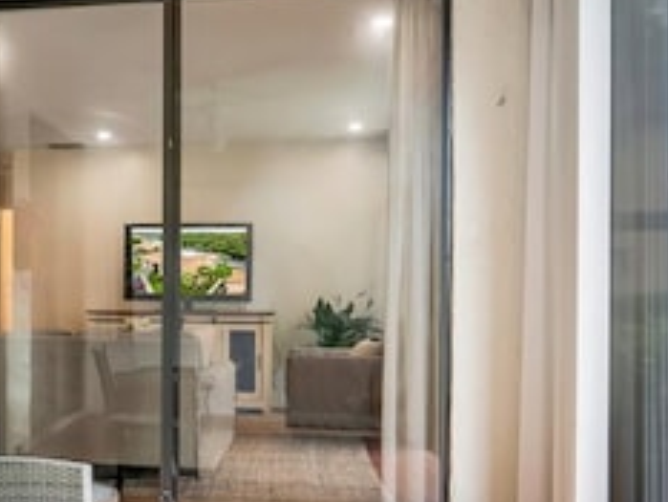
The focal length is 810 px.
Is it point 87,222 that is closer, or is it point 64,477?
point 64,477

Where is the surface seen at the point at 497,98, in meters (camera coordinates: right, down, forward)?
(0.61, -0.61, 3.58)

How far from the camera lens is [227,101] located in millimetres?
3651

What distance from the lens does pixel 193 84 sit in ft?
12.0

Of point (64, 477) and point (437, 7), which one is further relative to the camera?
point (437, 7)

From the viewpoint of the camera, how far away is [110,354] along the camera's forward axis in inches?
142

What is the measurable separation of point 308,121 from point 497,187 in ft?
2.71

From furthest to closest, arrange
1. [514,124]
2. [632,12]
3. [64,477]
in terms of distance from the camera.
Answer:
1. [514,124]
2. [632,12]
3. [64,477]

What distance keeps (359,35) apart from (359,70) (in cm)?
15

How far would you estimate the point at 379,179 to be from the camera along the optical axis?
3649 mm

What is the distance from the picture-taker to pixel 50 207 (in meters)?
3.64

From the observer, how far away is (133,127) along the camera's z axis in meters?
3.64

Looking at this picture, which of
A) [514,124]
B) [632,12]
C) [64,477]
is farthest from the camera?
[514,124]

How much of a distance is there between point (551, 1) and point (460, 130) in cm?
58

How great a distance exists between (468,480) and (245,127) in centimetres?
177

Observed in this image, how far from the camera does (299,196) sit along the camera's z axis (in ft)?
11.9

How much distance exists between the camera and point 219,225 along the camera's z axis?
11.8 feet

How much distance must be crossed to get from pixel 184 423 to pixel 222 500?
39 centimetres

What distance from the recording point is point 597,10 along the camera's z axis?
111 inches

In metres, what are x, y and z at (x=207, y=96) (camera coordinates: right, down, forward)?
(-0.58, -0.69, 3.65)

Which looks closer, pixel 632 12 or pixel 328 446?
pixel 632 12

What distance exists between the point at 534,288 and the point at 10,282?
228 cm

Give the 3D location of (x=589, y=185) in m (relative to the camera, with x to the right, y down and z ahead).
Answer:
(0.75, -0.20, 2.80)
